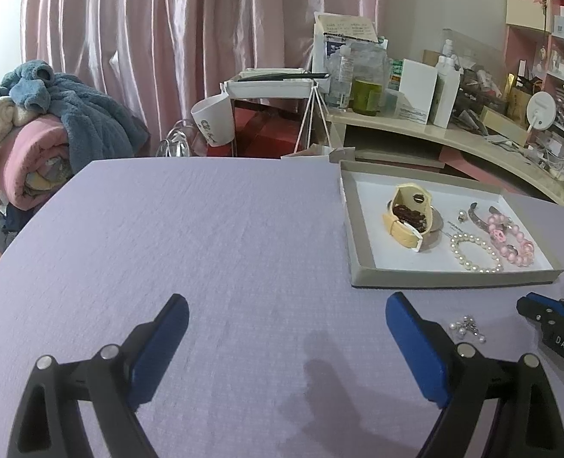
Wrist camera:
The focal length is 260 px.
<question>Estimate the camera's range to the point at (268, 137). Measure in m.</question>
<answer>0.646 metres</answer>
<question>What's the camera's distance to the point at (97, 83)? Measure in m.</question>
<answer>0.809 metres</answer>
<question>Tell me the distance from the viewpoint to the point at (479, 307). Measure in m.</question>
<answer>0.191 metres</answer>
